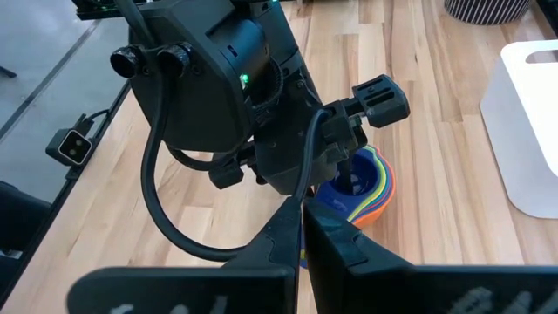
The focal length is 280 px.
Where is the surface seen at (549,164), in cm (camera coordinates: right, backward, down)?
(24.3, -25.1, 0.4)

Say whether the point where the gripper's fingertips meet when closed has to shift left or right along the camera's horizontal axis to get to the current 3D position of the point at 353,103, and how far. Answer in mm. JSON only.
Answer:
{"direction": "right", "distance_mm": 51}

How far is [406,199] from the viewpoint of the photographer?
13.33 inches

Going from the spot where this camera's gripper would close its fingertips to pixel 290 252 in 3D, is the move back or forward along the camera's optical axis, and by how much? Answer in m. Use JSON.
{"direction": "back", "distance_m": 0.045}

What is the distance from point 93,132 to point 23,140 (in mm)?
1820

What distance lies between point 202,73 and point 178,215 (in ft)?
0.94

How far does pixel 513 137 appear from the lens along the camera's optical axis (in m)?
0.31

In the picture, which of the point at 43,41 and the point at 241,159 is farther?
the point at 43,41

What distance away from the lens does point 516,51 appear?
1.089 feet

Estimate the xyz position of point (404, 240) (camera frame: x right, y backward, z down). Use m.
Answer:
(0.142, -0.314, 0.090)

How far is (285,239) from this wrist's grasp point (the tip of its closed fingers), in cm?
4.0

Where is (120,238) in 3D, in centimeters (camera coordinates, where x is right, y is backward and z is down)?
(-20.7, -37.5, 10.5)

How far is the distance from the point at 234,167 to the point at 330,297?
0.20m

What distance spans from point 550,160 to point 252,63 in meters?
0.28

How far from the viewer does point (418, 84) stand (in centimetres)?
43.1

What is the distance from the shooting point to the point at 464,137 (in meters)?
0.37

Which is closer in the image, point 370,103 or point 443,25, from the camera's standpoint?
point 370,103

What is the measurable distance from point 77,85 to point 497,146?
242.7 centimetres

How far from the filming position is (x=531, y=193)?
0.932 ft

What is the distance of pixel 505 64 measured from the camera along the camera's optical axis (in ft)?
1.05

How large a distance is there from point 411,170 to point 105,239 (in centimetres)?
41.1

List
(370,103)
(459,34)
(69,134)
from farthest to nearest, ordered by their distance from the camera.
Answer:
(459,34)
(69,134)
(370,103)

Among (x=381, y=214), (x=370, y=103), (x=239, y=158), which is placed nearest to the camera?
(x=370, y=103)

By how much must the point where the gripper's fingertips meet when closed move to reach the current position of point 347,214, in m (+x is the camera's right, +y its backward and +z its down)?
(0.061, -0.177, 0.037)

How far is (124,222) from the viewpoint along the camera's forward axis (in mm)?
386

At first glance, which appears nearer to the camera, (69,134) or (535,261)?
(535,261)

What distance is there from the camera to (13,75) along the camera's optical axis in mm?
2206
